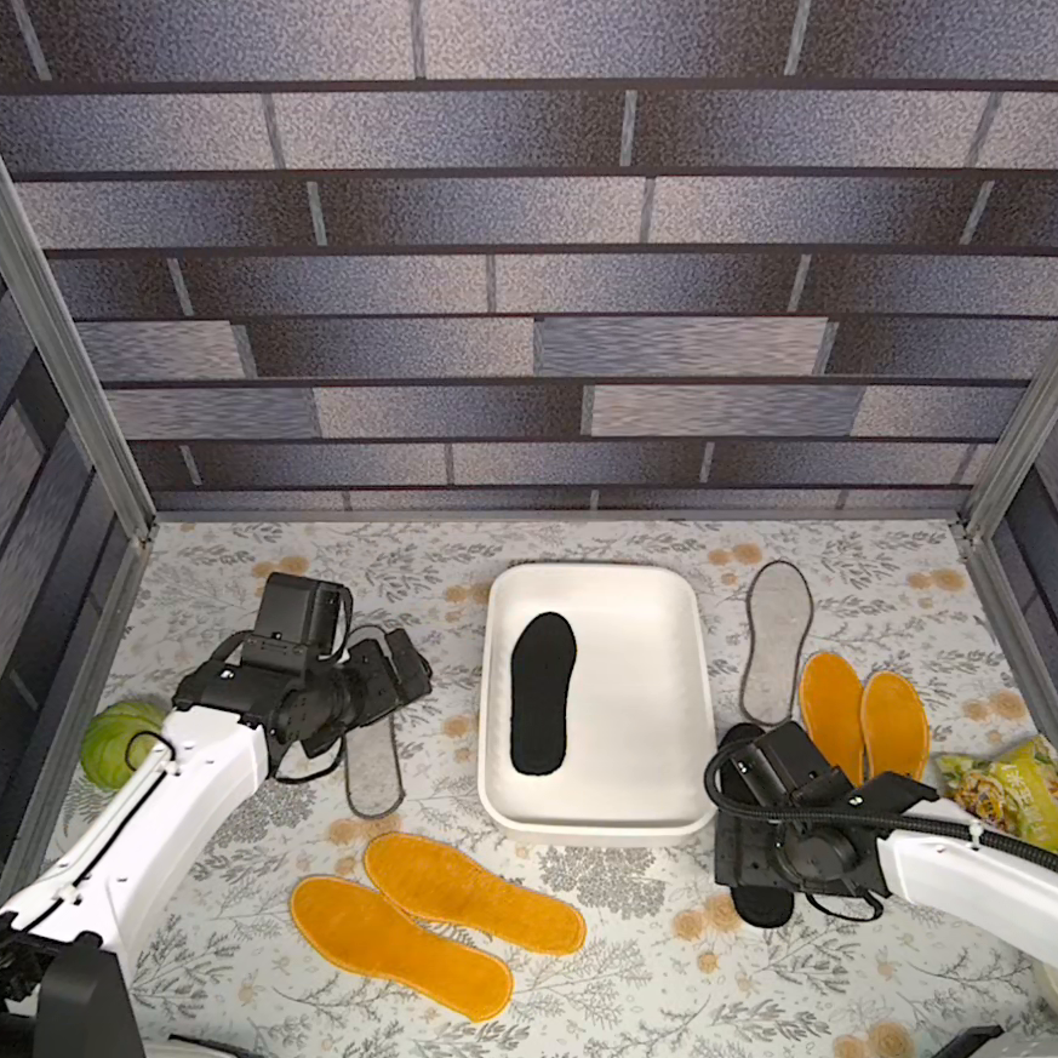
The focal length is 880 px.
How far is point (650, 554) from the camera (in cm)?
119.8
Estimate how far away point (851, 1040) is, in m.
0.812
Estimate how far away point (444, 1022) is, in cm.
82.1
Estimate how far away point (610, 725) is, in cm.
101.1
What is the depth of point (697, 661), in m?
1.001
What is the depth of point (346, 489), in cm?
123.8
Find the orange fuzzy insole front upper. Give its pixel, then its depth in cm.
(422, 879), 90.1 cm
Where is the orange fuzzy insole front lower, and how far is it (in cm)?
(347, 925), 87.2 cm
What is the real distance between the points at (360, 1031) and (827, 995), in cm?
44.2
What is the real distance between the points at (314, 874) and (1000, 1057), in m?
0.624
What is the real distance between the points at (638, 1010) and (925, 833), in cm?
36.6
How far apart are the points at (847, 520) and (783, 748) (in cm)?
63.5
